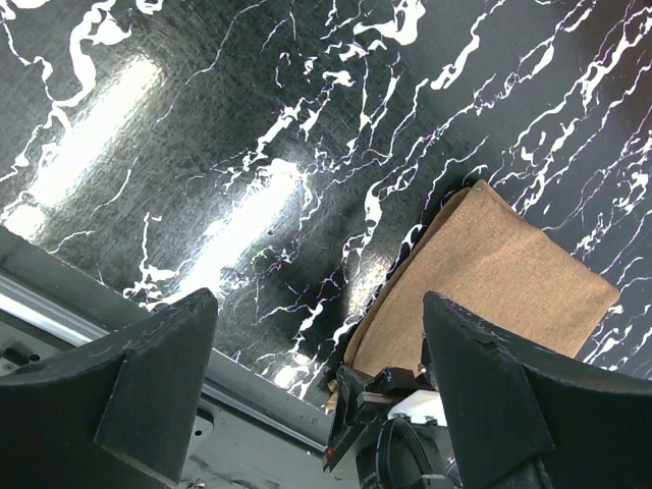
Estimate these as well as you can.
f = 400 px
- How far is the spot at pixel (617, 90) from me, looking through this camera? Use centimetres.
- About 35.8 cm from the camera.
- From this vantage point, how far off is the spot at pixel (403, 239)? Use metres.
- Depth: 0.346 m.
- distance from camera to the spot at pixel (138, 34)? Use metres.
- Around 0.244 m.
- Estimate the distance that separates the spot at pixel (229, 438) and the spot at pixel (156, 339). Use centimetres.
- About 31.1 cm apart.
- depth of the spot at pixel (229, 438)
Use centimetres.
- Its depth is about 36.2 cm.
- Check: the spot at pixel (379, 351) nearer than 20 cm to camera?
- no
